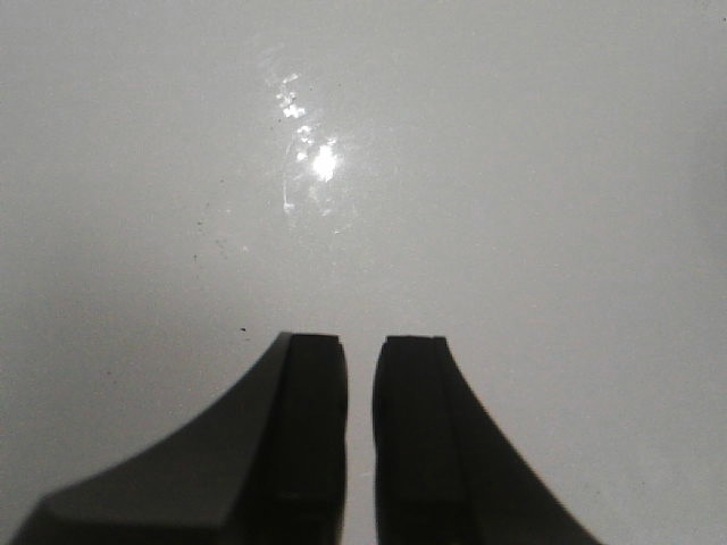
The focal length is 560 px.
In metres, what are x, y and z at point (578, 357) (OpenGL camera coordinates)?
(0.109, -0.056, -0.286)

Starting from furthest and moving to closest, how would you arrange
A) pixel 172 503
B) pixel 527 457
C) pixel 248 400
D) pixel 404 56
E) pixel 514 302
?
pixel 404 56 > pixel 514 302 > pixel 527 457 > pixel 248 400 > pixel 172 503

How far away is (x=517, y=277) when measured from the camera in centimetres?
30.3

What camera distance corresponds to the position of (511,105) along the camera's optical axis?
34.2 centimetres

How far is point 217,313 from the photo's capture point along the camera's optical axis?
1.001 feet

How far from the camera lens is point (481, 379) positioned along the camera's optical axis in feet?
0.933

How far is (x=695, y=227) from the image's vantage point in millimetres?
307

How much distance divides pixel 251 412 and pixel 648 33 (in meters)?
0.371

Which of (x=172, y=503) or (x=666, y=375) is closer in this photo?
(x=172, y=503)

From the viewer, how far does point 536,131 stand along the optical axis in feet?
1.096

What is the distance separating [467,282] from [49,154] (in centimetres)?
26.7

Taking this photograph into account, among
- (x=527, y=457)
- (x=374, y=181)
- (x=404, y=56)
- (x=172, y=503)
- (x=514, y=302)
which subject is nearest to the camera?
(x=172, y=503)

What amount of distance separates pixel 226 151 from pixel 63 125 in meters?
0.109

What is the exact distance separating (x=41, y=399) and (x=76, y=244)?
87 mm

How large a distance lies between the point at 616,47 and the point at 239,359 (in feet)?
0.972

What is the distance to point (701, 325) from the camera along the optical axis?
289 millimetres

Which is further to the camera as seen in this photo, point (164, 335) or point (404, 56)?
point (404, 56)

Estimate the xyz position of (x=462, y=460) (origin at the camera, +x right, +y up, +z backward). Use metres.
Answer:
(0.014, -0.029, -0.077)

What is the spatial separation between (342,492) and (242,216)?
0.869ft

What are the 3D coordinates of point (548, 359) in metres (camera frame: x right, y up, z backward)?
(0.094, -0.057, -0.286)

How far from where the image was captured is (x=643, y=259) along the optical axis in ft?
0.991

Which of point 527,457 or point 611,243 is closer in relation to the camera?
point 527,457

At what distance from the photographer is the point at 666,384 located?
27.9 cm
